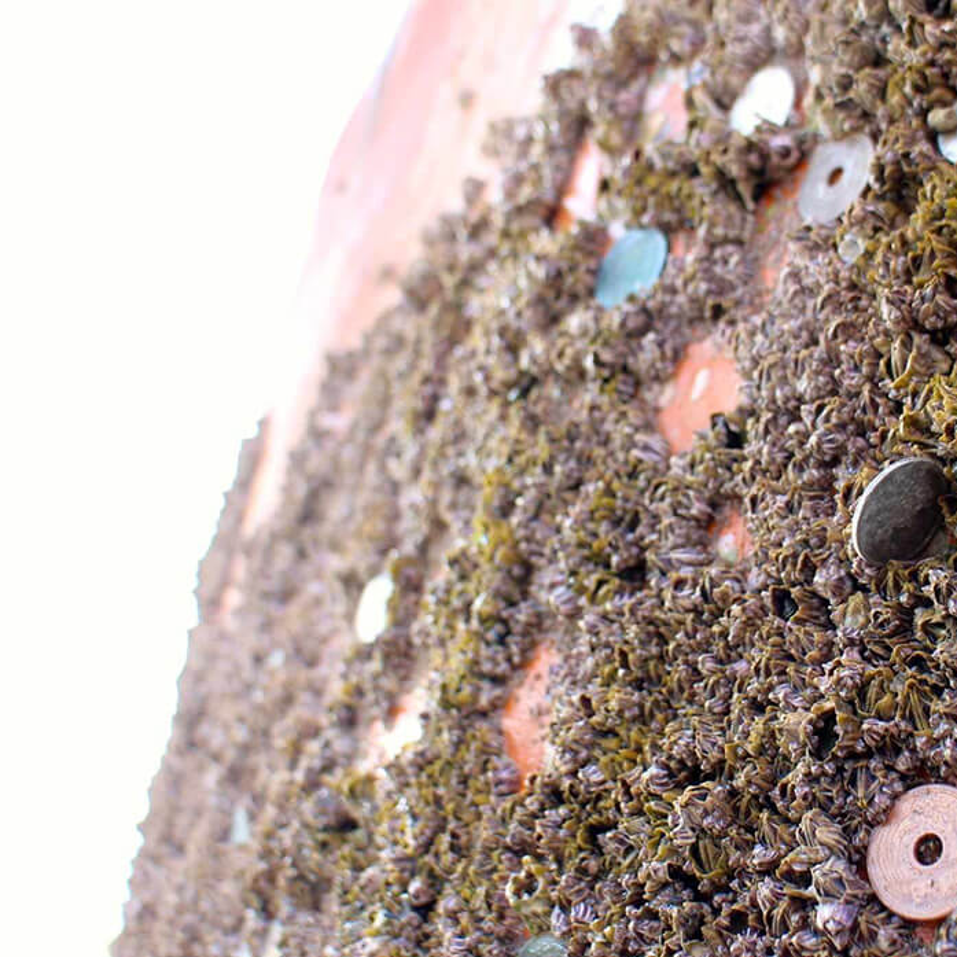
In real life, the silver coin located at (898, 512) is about 2.0 cm long.
